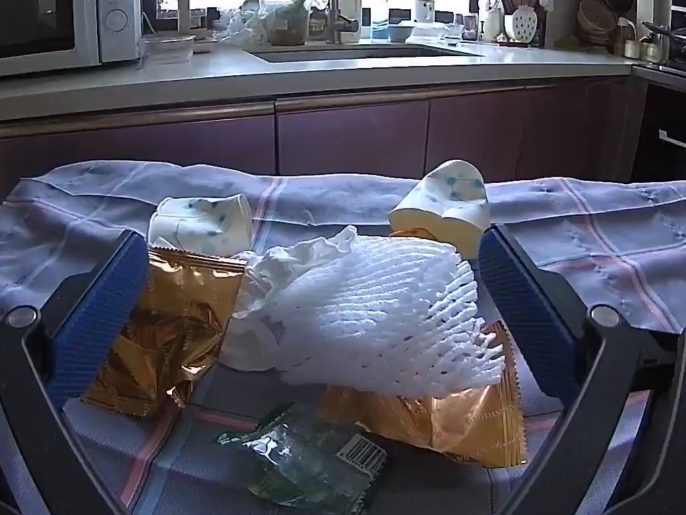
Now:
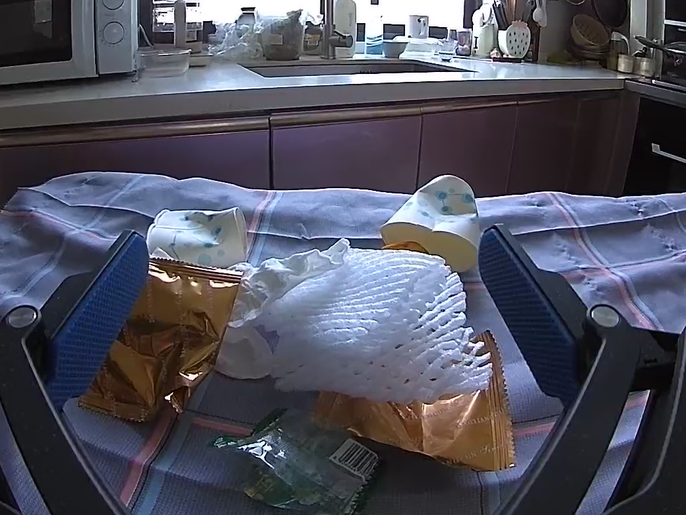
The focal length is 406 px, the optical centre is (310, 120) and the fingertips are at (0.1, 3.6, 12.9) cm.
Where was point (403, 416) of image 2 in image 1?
[412, 410]
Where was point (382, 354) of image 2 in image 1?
[392, 347]
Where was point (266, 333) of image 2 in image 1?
[271, 324]
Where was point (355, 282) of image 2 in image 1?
[363, 271]
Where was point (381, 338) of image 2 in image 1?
[390, 330]
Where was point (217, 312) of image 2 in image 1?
[220, 303]
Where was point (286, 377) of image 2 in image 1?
[292, 370]
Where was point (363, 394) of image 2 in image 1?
[372, 388]
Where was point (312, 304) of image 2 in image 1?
[318, 294]
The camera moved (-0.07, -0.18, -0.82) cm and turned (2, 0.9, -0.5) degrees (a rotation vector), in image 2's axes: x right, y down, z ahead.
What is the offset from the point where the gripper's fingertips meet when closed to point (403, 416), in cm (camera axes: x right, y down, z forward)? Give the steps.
Same point in image 1: (412, 410)
Lens distortion: too large to triangulate
Estimated depth ~ 15.3 cm
Right of the camera ~ 4.5 cm
Down from the camera ~ 14.2 cm
Offset = (right, down, depth) - fingertips = (4.5, 14.2, 15.3) - (0.1, 3.6, 12.9) = (4.4, 10.6, 2.4) cm
Between the fingers? no
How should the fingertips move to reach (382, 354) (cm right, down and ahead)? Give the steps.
Same point in image 1: (392, 347)
Lens distortion: too large to triangulate
Estimated depth ~ 15.4 cm
Right of the camera ~ 3.2 cm
Down from the camera ~ 10.2 cm
Offset = (right, down, depth) - fingertips = (3.2, 10.2, 15.4) - (0.1, 3.6, 12.9) = (3.1, 6.6, 2.5) cm
Between the fingers? no
